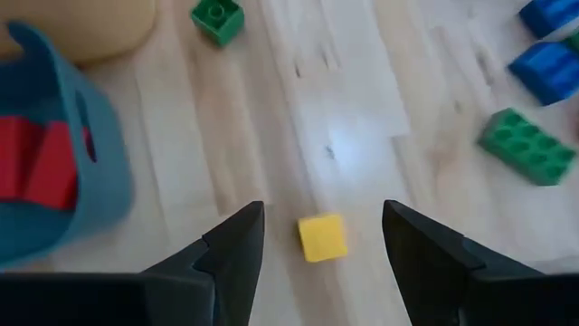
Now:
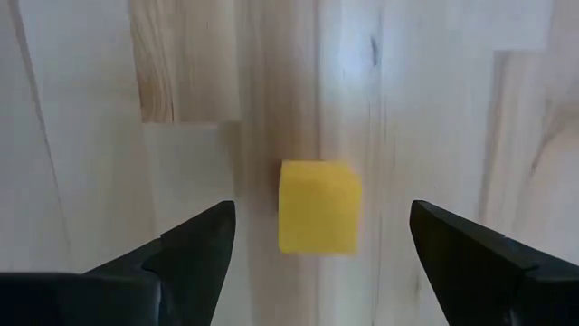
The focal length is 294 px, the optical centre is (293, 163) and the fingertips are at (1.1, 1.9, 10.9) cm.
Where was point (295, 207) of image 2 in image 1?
[310, 235]
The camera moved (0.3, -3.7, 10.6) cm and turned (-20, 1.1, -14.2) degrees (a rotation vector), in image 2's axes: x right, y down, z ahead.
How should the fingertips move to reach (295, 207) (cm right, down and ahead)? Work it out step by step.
Same point in image 1: (310, 235)
Lens distortion: small
Corrected for the turn = (310, 235) rotated by (20, -1.1, 14.2) degrees = (299, 133)
Disparity in y = 133 - 207 = -74 px
Pixels from centre = 133 - 163 = -30 px
Depth = (focal length · move down - pixels from centre · move ahead) / disparity = (294 · (-3.7) - (-30) · 10.6) / (-74) = (-1087.8 - (-318)) / (-74) = -769.8 / (-74) = 10.4 cm
Right of the camera = (x - centre x) · depth / focal length = (295 - 293) · 10.4 / 294 = 0.1 cm
Down from the camera = (y - centre y) · depth / focal length = (207 - 163) · 10.4 / 294 = 1.6 cm
From the fingertips = (right, down, depth) - fingertips = (0.1, 1.6, 10.4) - (1.1, 1.9, 10.9) = (-1.0, -0.3, -0.5) cm
Would the fingertips close on that exact spot? yes
